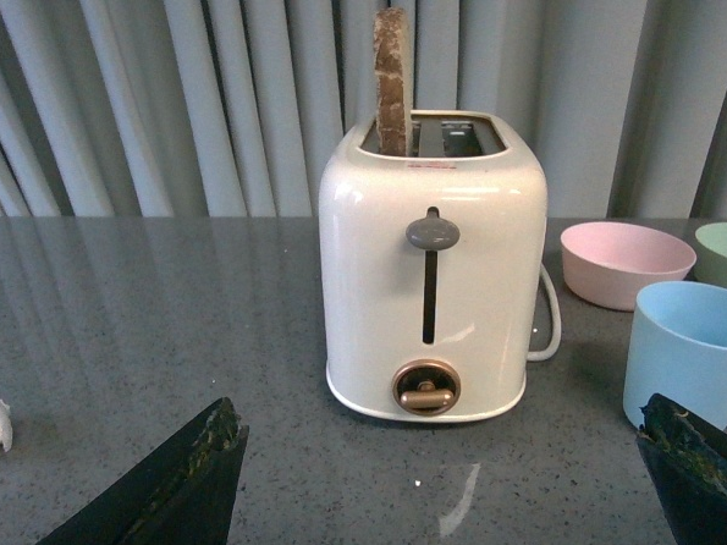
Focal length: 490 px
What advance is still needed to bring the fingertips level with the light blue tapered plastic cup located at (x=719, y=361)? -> Approx. 124 millimeters.
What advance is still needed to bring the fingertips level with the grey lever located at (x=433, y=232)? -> Approx. 122 millimeters.
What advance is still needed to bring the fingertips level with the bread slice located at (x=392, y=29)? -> Approx. 243 millimeters.
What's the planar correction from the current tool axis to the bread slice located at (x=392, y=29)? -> Aligning the claw with the bread slice located at (x=392, y=29) in the end effector's frame takes 6 millimeters to the left and 65 millimeters up.
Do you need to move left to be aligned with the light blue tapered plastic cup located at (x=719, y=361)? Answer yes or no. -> no
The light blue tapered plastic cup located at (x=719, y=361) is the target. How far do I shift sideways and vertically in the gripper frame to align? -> Go 163 millimeters to the right and 83 millimeters down.
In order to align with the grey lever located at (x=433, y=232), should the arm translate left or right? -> Right, that's it.
